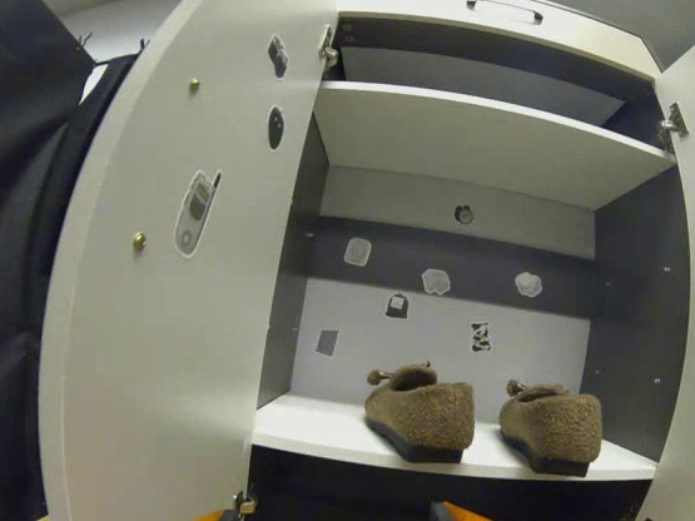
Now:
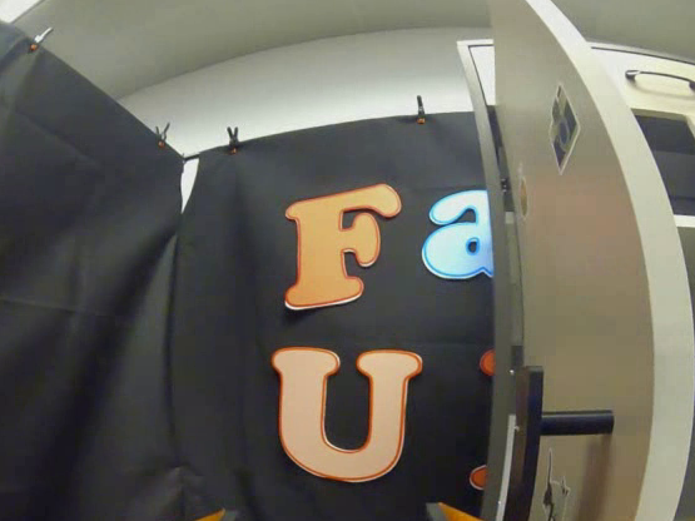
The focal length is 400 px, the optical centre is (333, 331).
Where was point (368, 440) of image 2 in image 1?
hidden
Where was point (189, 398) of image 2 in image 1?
[45, 268]
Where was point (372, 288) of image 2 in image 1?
hidden
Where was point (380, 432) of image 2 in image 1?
hidden
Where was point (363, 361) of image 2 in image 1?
hidden
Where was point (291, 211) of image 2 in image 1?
hidden
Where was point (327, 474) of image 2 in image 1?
hidden
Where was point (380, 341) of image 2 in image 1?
hidden
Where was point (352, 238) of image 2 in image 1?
hidden
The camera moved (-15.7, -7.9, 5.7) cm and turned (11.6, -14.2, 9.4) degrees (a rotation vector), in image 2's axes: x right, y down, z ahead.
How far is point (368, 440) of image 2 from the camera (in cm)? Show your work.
Match in image 1: hidden, so can't triangulate
Estimated depth ≈ 88.3 cm
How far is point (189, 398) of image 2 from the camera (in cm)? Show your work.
Match in image 1: (45, 268)
Lens distortion: too large to triangulate
Estimated depth ≈ 89.9 cm
